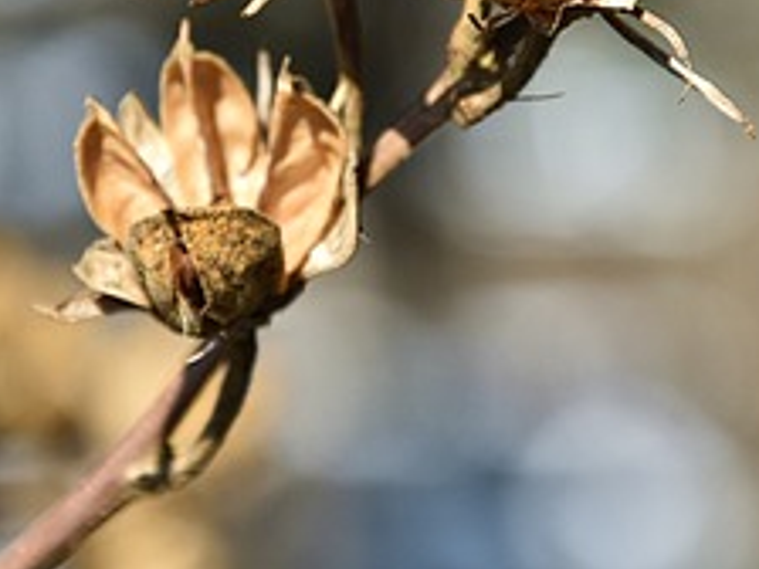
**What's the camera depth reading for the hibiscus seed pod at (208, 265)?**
13.4 inches

